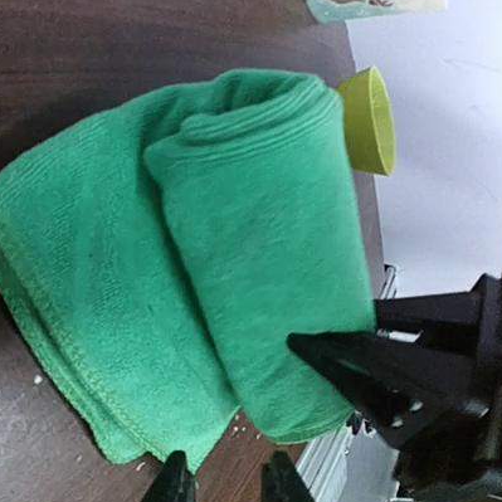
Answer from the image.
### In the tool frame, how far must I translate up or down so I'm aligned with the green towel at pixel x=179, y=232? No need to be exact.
3 centimeters up

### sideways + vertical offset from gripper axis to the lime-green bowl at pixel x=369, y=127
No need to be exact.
12 centimeters right and 4 centimeters up

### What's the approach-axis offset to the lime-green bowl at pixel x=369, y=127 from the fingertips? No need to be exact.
30 centimeters

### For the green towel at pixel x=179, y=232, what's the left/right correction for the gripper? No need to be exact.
2 centimeters left

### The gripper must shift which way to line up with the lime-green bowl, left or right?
right

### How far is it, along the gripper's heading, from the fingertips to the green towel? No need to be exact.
8 centimeters

